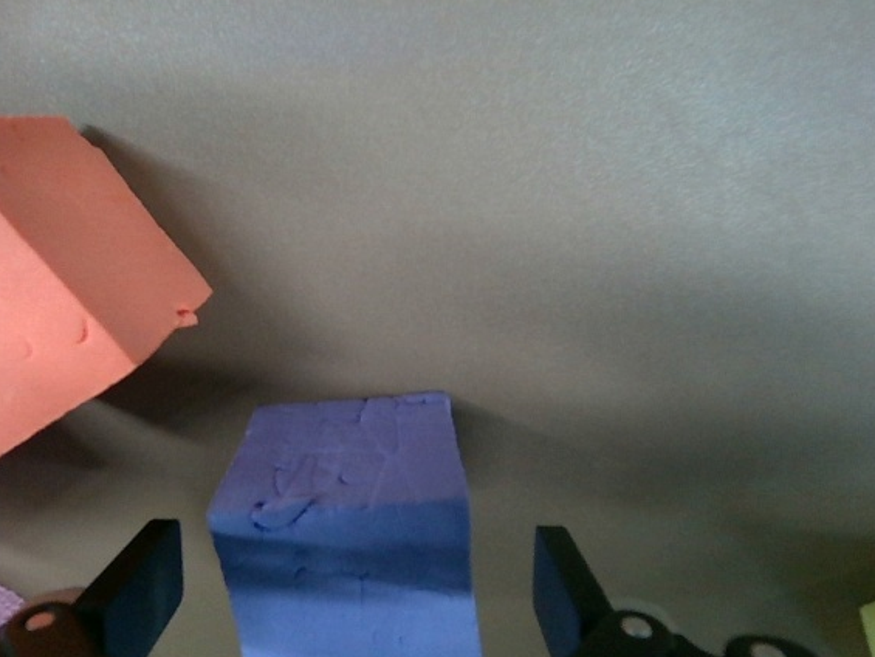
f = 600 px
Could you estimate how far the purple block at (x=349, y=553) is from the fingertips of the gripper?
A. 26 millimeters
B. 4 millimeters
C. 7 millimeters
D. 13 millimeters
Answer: A
